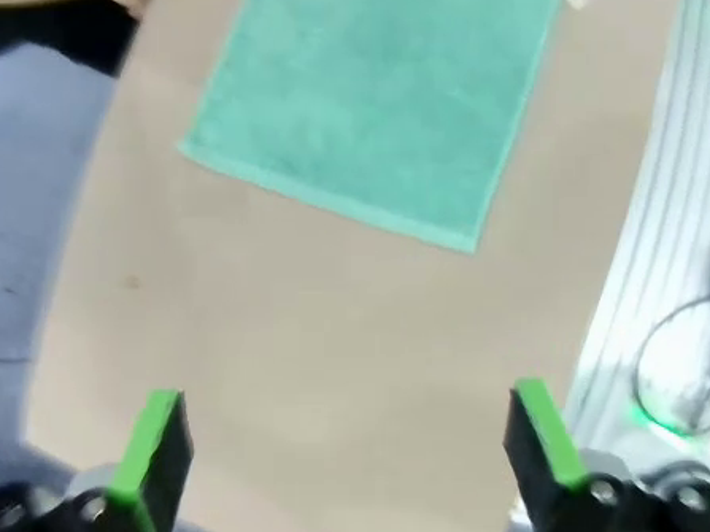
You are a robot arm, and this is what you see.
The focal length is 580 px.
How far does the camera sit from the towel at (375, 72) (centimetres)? The depth is 59.6 centimeters.
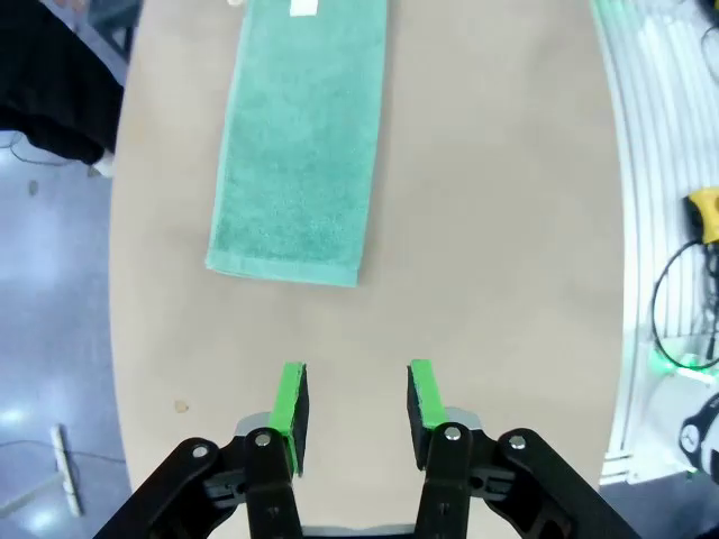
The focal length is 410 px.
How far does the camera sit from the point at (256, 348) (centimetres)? The depth is 41.8 centimeters.
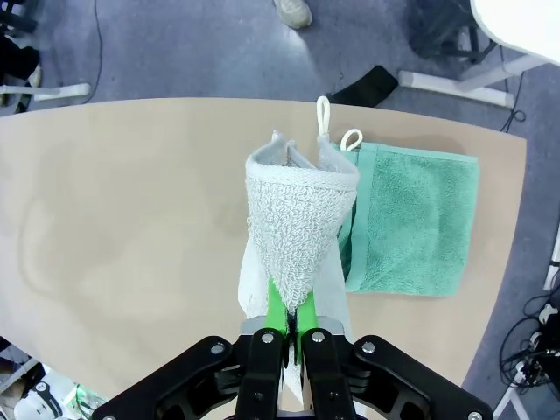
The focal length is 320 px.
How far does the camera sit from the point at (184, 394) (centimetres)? The depth is 8.4 centimeters.
